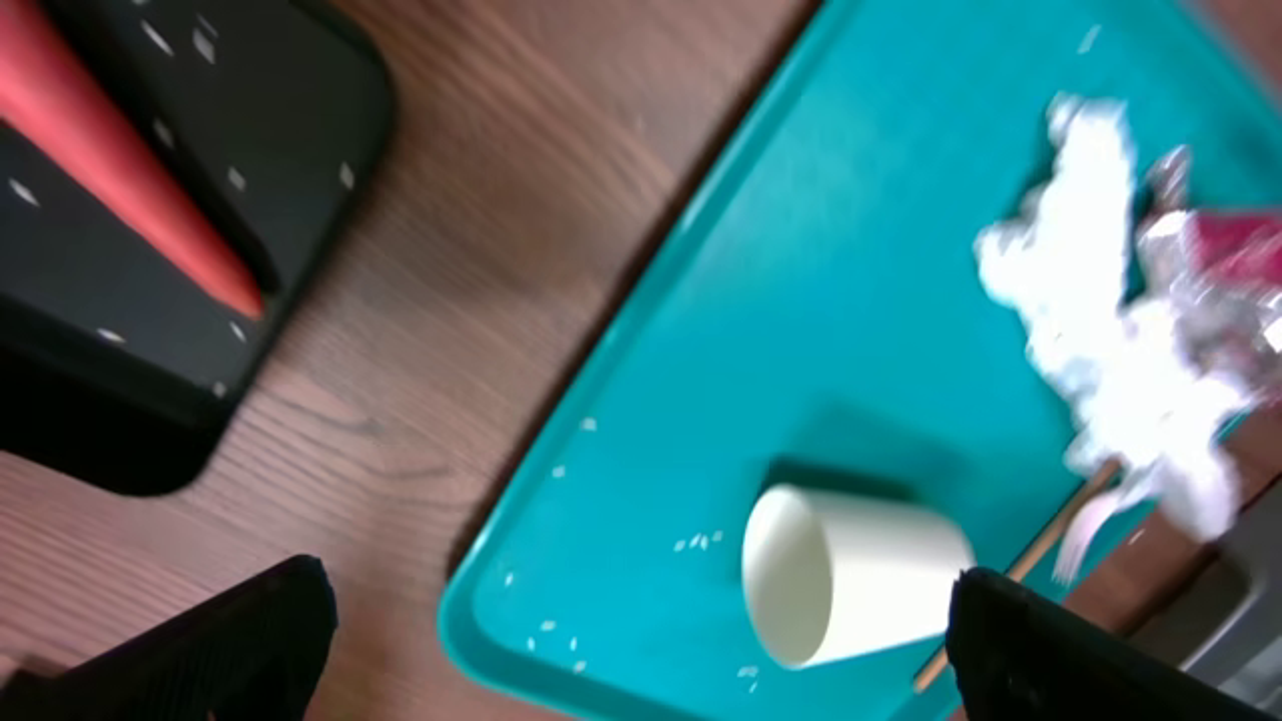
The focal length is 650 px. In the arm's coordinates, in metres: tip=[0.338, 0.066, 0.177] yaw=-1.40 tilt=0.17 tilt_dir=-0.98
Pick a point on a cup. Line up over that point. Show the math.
Cup: at (856, 561)
Spot straight below the gripper: (572, 272)
Offset right in the image: about 0.107 m
Offset up in the image: about -0.106 m
Image right, in the arm's axes = (cos(yaw), sin(yaw)) = (cos(-1.40), sin(-1.40)) = (0.170, -0.985)
Image up, in the arm's axes = (-sin(yaw), cos(yaw)) = (0.985, 0.170)
Move = offset right * image right + offset up * image up = 0.107 * (0.170, -0.985) + (-0.106) * (0.985, 0.170) = (-0.086, -0.123) m
Goal = tip + move = (0.338, 0.066) + (-0.086, -0.123) = (0.252, -0.057) m
Distance to move = sqrt((-0.086)^2 + (-0.123)^2) = 0.150 m
Lined up to begin with (within 0.02 m)? 0.150 >= 0.02, so no
